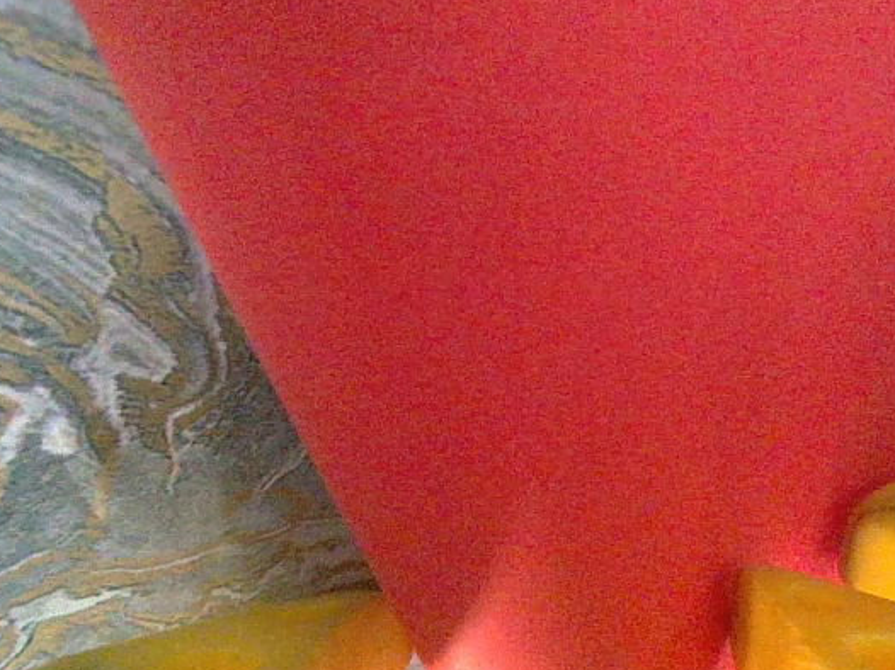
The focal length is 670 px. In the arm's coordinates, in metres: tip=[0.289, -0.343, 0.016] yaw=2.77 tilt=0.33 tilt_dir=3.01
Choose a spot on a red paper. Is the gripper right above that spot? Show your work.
Red paper: pixel (575, 233)
Where the gripper would land: (550, 605)
Gap right in the picture: about 0.002 m
Gap up in the picture: about 0.052 m
Picture right, in the arm's axes = (cos(yaw), sin(yaw)) = (cos(2.77), sin(2.77)) = (-0.932, 0.363)
Picture up, in the arm's axes = (-sin(yaw), cos(yaw)) = (-0.363, -0.932)
Move = gap right * picture right + gap up * picture up = 0.002 * (-0.932, 0.363) + 0.052 * (-0.363, -0.932) = (-0.021, -0.048) m
New position = tip + move = (0.289, -0.343) + (-0.021, -0.048) = (0.268, -0.391) m
Length of the move = sqrt((-0.021)^2 + (-0.048)^2) = 0.052 m
Lined up (within 0.02 m)? 0.052 >= 0.02, so no
